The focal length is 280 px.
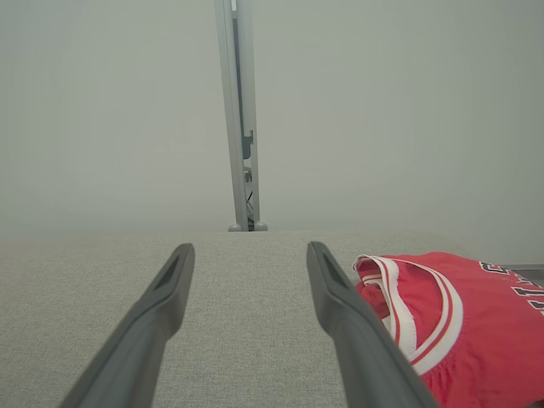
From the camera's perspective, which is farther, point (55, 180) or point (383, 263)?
point (55, 180)

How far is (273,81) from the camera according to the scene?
0.697 metres

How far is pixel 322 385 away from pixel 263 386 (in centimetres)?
5.3

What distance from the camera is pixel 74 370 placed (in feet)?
0.799

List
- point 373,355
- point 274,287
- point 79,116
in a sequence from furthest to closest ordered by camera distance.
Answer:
point 79,116, point 274,287, point 373,355

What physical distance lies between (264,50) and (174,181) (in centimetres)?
39.6

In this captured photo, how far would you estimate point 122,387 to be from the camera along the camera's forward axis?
5.5 centimetres

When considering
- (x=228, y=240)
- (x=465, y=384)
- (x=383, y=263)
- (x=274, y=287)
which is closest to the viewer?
(x=465, y=384)

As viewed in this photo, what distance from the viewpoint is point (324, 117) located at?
2.393 ft

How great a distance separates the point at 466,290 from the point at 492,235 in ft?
2.481

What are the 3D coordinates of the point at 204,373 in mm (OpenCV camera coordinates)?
(-65, 160, 246)

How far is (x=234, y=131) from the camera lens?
73.3 cm

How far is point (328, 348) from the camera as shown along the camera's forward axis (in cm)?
27.6

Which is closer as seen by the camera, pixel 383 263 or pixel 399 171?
pixel 383 263

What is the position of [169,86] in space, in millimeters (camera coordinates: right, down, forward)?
(-255, -287, 679)

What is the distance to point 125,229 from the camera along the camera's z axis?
2.614 ft

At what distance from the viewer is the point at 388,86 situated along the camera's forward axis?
0.712 metres

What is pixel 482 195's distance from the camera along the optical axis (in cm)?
82.2

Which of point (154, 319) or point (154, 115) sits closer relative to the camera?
point (154, 319)

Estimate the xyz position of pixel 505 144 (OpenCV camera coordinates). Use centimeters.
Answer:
(59.8, -15.2, 77.1)

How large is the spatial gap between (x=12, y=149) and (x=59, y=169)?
131 millimetres

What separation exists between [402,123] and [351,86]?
0.529 feet

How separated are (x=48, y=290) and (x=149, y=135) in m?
0.468
